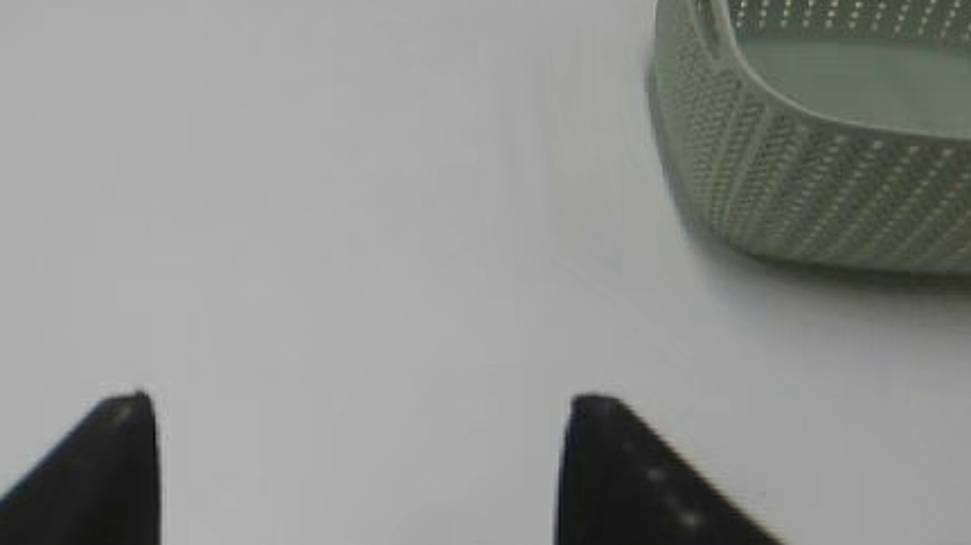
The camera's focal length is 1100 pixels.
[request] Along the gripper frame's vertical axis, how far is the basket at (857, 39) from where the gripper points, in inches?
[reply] down 1.4
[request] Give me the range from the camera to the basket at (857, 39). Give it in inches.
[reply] 18.9
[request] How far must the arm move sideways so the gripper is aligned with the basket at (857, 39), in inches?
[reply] right 8.6
